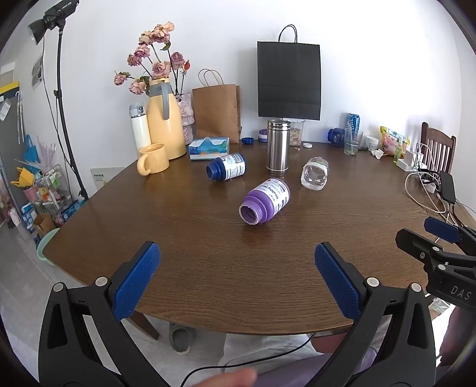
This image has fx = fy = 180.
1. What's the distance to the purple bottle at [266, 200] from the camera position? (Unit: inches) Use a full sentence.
The z-distance from the camera to the purple bottle at [266, 200] is 12.2in.
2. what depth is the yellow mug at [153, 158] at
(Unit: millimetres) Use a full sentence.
The yellow mug at [153, 158] lies at roughly 528mm from the camera.
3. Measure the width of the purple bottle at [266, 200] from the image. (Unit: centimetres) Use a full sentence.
The purple bottle at [266, 200] measures 6.2cm across.
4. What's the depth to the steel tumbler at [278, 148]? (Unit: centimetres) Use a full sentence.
From the viewpoint of this photo, the steel tumbler at [278, 148] is 46.9cm away.
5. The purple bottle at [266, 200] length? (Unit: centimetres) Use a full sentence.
The physical length of the purple bottle at [266, 200] comes to roughly 10.7cm.
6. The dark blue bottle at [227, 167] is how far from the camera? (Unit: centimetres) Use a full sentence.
The dark blue bottle at [227, 167] sits 45.3cm from the camera.
